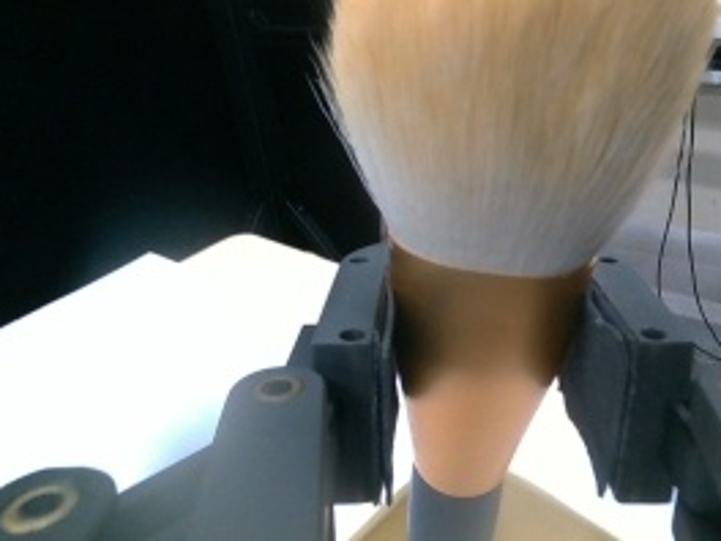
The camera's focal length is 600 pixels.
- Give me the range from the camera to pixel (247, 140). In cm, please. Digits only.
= 151.7
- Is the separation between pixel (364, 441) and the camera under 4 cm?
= nope
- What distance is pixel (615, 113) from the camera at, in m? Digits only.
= 0.062
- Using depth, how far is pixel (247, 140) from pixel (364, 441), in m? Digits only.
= 1.506
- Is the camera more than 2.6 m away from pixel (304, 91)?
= nope
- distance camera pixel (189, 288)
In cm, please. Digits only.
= 53.4
